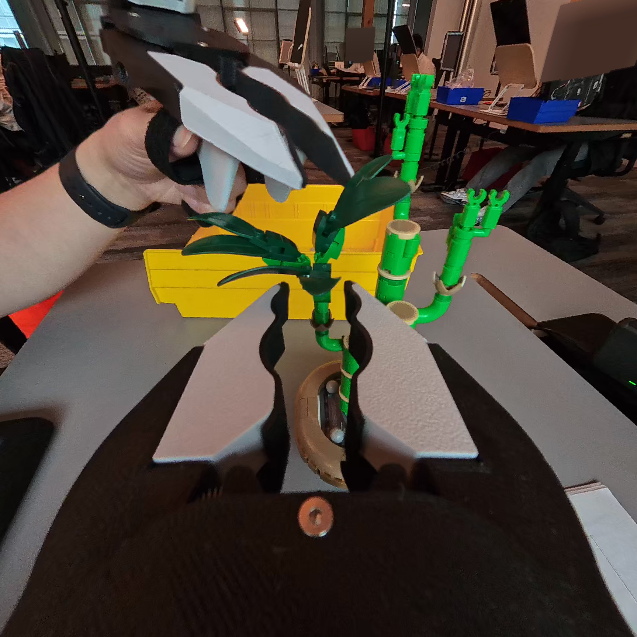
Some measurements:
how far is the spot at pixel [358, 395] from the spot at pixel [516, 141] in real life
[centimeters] The distance is about 230.2cm.
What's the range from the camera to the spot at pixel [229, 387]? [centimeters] That's 8.0cm.
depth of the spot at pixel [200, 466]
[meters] Looks like 0.063m.
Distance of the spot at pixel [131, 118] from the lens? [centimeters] Roughly 17.4cm.
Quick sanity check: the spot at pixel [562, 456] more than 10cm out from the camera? Yes
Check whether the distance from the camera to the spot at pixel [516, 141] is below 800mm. No
